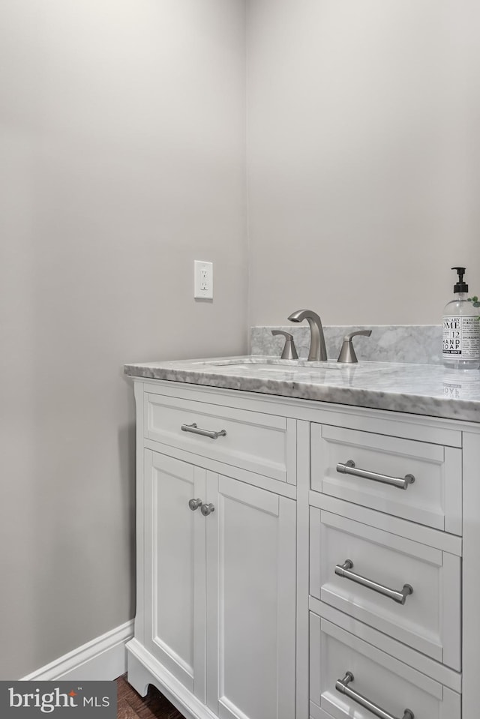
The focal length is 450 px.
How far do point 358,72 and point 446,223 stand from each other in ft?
1.76

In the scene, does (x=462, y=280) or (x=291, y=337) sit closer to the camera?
(x=462, y=280)

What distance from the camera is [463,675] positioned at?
0.58 metres

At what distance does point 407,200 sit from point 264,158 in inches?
23.8

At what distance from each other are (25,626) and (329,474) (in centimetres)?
87

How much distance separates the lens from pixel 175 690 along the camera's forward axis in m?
1.04

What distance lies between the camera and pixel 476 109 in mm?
1030

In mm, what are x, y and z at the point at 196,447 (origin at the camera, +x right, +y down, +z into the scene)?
(-96, 197, 993)

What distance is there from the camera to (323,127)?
4.46ft

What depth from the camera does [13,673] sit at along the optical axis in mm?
1046

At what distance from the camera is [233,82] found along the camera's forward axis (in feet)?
5.12

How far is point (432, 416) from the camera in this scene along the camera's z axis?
600 mm

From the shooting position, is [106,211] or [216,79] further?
[216,79]

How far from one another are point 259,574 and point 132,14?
148cm

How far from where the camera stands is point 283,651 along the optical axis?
0.80m

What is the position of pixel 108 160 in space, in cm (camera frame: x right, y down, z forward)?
(-36, -54, 121)

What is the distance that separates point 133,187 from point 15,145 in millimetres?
322

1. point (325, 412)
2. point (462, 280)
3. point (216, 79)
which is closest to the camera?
point (325, 412)

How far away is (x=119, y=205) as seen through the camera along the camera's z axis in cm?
123

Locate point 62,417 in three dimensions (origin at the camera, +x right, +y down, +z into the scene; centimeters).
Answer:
(-45, 15, 113)

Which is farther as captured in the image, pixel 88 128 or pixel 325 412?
pixel 88 128

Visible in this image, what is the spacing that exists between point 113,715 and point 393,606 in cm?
83

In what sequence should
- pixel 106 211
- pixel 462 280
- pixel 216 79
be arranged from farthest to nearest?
pixel 216 79 > pixel 106 211 > pixel 462 280
